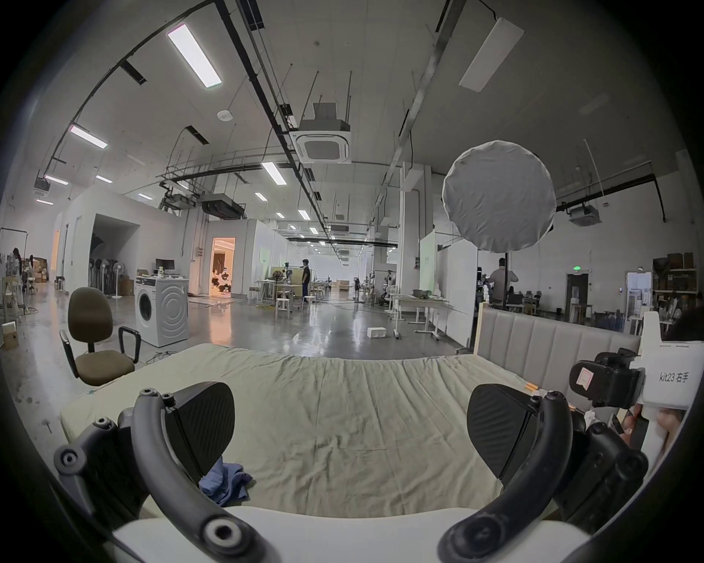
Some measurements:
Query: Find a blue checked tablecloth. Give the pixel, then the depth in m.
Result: I can't tell, because I don't see any blue checked tablecloth.
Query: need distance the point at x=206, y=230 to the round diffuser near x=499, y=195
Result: 8.93 metres.
